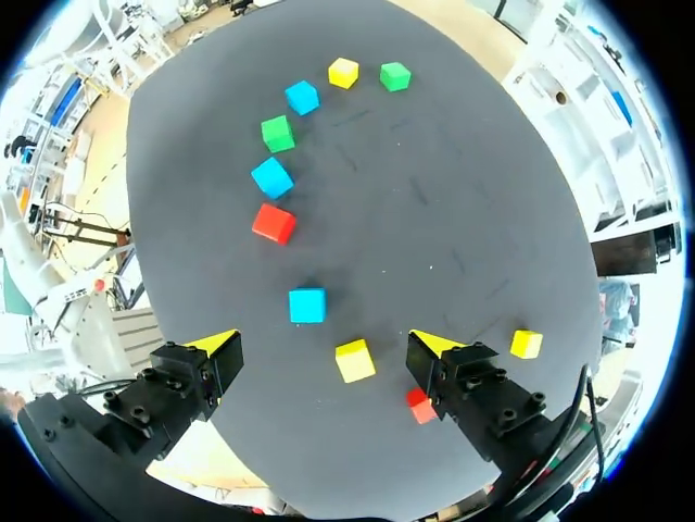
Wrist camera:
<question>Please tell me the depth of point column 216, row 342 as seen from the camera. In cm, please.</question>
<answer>8.7 cm</answer>
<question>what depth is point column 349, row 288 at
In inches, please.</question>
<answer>9.1 in</answer>
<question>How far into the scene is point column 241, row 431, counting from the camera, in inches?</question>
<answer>8.8 in</answer>
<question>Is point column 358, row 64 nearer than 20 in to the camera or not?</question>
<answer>yes</answer>
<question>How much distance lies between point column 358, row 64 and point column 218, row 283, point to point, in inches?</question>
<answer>14.3 in</answer>
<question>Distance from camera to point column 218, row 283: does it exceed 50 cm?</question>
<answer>no</answer>
